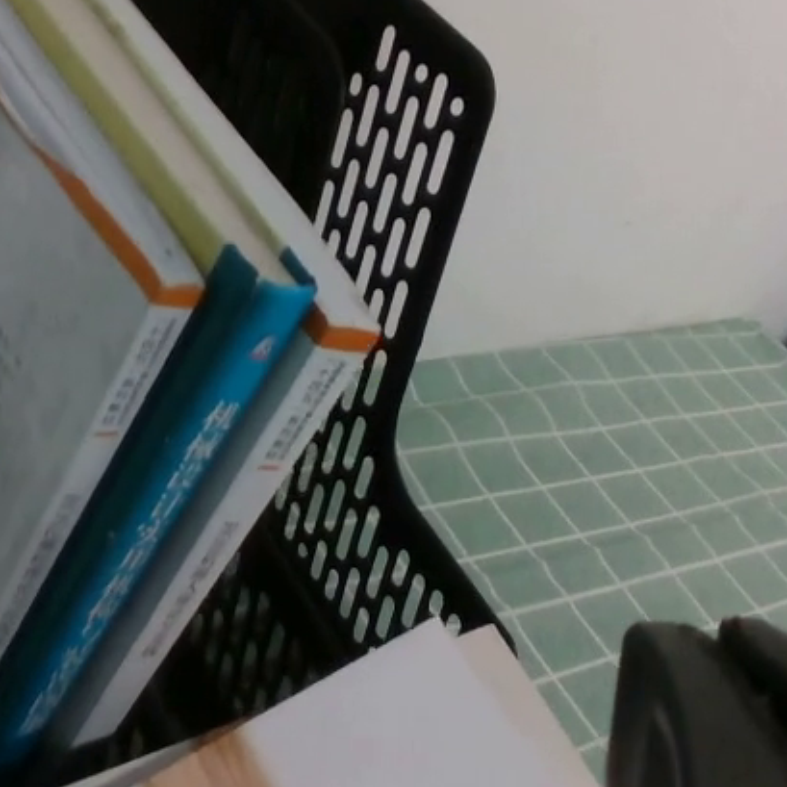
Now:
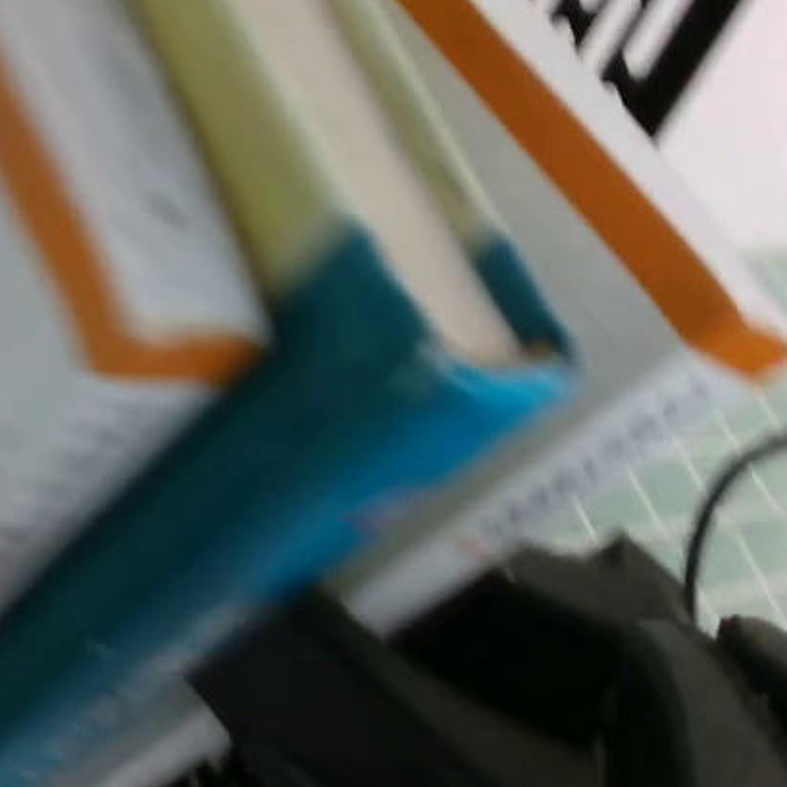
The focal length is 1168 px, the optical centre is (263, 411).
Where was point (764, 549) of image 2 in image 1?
[709, 523]
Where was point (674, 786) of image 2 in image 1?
on the gripper
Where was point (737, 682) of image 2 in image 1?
on the gripper
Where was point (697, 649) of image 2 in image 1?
on the gripper
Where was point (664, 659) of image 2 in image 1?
on the gripper
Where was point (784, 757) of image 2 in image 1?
on the gripper
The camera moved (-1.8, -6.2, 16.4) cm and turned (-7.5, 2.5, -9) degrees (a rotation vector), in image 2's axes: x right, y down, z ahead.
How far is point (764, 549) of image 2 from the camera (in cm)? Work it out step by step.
In image 1: (709, 523)
Lens distortion: small
With the camera's turn undone = (709, 523) rotated by (7.5, -2.5, 9) degrees = (638, 433)
Parallax in x = 638 - 764 = -126 px
Pixels from centre = 638 - 263 = 375 px
Depth = (focal length * move right - pixels from centre * move ahead) / parallax = (1168 * (-1.8) - 375 * 16.4) / (-126) = (-2102.4 - 6150) / (-126) = -8252.4 / (-126) = 65.5 cm
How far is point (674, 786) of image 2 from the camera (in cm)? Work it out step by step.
In image 1: it moves with the camera, so can't triangulate
Depth by eye: about 8.8 cm
